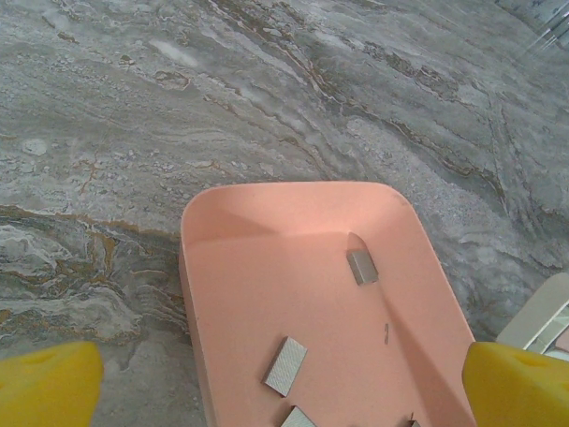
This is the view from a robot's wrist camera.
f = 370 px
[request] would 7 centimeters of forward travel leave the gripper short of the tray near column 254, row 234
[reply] yep
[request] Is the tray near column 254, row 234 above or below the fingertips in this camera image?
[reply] above
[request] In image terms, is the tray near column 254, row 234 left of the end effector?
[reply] yep
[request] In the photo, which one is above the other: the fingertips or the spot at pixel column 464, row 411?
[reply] the fingertips
